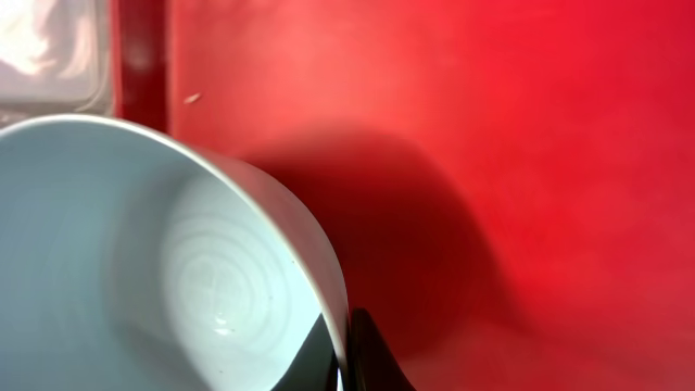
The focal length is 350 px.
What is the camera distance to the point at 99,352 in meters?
0.12

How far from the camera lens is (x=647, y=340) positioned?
0.270ft

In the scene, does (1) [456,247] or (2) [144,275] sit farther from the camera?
(2) [144,275]

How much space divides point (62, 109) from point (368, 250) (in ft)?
0.55

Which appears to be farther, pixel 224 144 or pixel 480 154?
pixel 224 144

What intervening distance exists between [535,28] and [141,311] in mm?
154

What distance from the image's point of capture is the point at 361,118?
0.11 meters

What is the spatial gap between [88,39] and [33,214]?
9.3 cm

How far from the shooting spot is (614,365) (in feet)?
0.28

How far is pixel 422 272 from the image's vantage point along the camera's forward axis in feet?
0.35

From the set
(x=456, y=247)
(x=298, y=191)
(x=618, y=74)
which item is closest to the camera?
(x=618, y=74)

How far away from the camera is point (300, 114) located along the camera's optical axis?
0.12m

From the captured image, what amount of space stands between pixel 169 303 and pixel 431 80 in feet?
0.40

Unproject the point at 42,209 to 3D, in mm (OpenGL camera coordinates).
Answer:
(-91, -4, -105)

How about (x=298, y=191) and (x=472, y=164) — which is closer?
(x=472, y=164)

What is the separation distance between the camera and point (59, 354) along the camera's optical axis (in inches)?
4.40

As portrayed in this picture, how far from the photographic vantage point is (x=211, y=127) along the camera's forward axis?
0.14 m

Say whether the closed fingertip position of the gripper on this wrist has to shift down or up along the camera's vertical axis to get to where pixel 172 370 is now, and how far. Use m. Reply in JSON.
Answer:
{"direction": "down", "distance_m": 0.031}

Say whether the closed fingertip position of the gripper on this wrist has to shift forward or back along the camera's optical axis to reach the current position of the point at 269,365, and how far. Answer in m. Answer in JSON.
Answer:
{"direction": "forward", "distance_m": 0.039}

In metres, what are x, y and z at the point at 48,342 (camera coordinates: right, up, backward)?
(-0.094, -0.047, -0.111)

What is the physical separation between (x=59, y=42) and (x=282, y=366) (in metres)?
0.17

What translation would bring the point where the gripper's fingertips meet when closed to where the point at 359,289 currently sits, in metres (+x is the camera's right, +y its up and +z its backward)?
(0.005, 0.003, -0.022)

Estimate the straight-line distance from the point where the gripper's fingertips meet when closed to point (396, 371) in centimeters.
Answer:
3.6

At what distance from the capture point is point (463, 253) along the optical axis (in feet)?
0.33

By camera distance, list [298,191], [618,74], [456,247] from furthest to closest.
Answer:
[298,191] → [456,247] → [618,74]

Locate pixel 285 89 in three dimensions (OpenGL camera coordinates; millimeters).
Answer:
(-20, 35, -118)

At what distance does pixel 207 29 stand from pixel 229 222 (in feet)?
0.23
